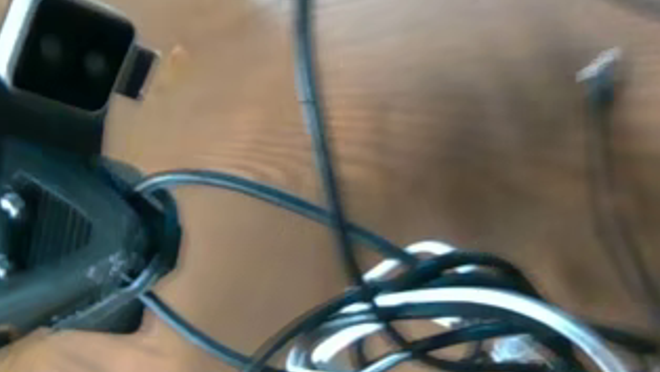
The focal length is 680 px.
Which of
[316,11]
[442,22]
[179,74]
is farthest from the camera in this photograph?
[179,74]

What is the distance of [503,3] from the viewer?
18.81 inches

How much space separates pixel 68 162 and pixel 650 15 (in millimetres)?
306

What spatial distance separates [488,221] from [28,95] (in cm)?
24.8

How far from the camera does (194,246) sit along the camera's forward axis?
2.244ft

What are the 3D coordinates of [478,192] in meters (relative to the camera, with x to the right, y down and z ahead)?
(0.089, 0.004, 0.407)

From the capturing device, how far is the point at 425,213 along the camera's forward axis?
1.429ft

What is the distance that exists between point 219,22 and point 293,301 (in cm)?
57.8

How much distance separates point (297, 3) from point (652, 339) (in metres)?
0.569

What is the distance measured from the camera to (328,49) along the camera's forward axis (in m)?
0.657

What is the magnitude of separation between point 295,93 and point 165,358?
0.279 m

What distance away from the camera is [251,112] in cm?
73.2

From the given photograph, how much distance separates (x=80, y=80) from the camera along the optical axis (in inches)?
10.53

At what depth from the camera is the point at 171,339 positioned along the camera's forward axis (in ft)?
2.065

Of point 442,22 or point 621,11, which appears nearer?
point 621,11

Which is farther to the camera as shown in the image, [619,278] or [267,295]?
[267,295]

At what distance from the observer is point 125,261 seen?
0.690 feet

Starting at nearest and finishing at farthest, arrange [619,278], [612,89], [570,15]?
1. [619,278]
2. [612,89]
3. [570,15]

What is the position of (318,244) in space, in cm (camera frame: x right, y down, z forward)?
(-0.9, 4.5, 51.4)

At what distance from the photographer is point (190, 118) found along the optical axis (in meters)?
0.874

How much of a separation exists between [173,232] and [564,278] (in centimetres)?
20.2

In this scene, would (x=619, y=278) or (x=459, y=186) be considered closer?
(x=619, y=278)

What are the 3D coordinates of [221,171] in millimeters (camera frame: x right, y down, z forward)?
(-113, -15, 717)
